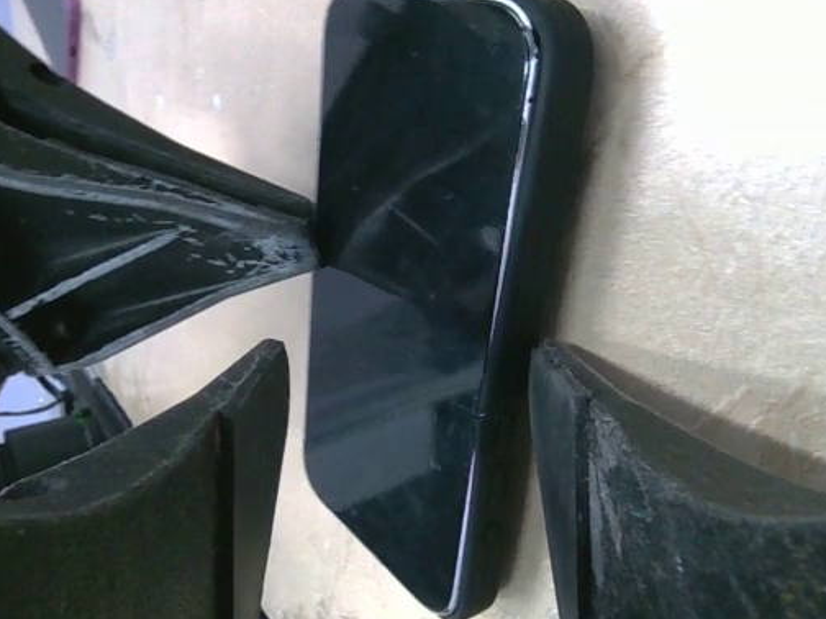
my fingertips and the black phone case seen at <553, 149>: how far apart? Round it.
roughly 2 inches
